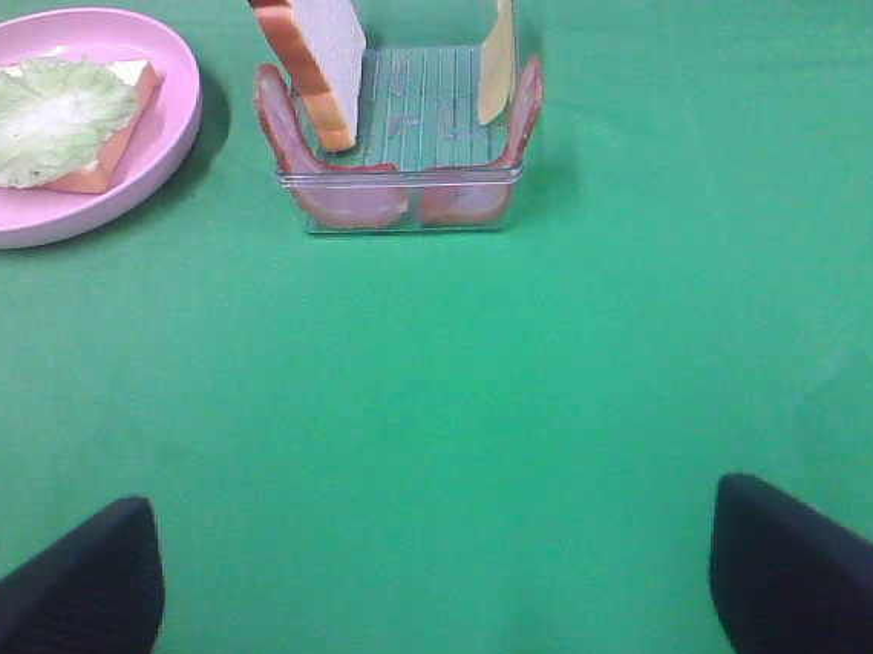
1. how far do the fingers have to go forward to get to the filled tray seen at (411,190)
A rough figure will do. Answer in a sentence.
It's 30cm.
